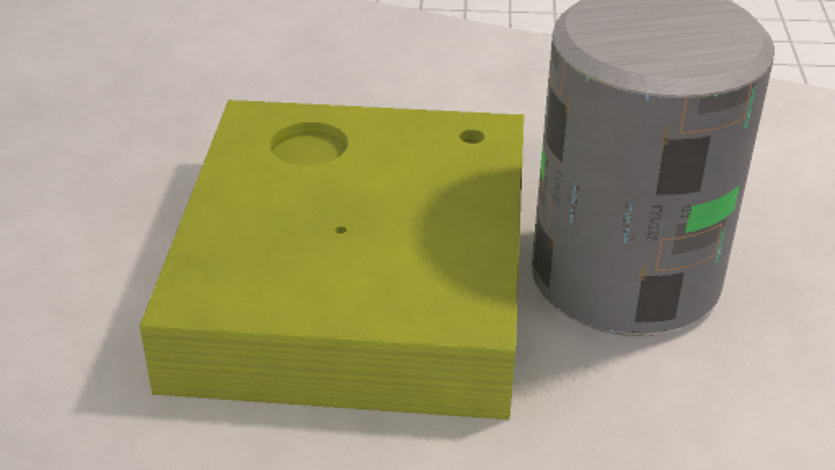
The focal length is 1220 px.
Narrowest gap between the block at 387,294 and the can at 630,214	0.6 cm
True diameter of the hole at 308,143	3.2 cm
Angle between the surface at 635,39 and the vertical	90 degrees
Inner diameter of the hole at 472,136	1.1 cm
